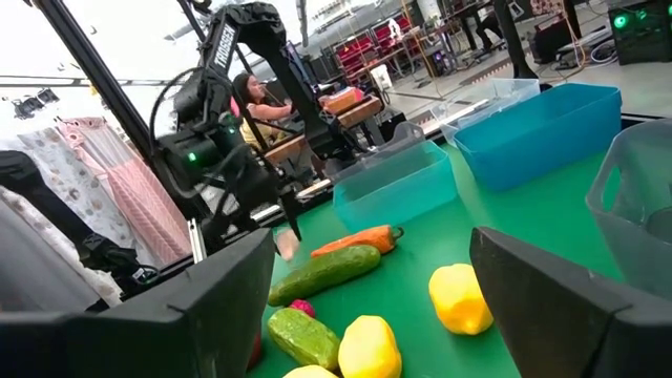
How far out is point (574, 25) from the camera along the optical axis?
4.100m

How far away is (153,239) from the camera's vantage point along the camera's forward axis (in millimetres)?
3541

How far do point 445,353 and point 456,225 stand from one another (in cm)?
21.8

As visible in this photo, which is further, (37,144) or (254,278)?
(37,144)

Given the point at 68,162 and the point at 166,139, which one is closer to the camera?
the point at 166,139

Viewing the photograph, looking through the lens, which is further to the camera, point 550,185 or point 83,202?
point 83,202

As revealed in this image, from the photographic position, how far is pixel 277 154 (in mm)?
2504

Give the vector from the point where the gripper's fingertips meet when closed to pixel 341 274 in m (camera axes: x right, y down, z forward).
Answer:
(-0.003, 0.093, 0.348)

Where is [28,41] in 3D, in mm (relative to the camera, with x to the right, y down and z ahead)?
(-2880, -1398, 3213)

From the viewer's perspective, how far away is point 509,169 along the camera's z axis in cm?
48.3

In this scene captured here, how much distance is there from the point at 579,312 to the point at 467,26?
5165 millimetres

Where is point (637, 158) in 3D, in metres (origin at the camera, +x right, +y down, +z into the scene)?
(0.278, -0.030, 0.314)

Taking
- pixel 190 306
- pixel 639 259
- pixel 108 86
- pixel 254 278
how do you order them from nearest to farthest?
1. pixel 190 306
2. pixel 254 278
3. pixel 639 259
4. pixel 108 86

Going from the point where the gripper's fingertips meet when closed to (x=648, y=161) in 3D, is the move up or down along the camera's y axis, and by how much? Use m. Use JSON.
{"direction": "up", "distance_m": 0.046}

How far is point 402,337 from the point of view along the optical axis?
0.351 m

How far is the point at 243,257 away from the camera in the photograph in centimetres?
8.5

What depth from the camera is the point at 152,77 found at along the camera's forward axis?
434.6cm

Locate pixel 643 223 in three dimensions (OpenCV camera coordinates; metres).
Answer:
(0.299, 0.032, 0.332)

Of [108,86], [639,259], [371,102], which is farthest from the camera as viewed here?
[371,102]

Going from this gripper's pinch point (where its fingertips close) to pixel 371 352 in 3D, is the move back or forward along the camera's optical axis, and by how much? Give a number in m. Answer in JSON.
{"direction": "forward", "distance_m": 0.181}

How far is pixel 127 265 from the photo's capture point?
2.966 ft

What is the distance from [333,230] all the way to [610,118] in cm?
47.5

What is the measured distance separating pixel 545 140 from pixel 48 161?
12.380ft

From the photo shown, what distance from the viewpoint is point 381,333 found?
30.4cm

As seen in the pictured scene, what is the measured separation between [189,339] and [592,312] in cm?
7.2

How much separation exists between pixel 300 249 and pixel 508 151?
41.1 centimetres

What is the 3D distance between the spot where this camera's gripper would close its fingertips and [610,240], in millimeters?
237
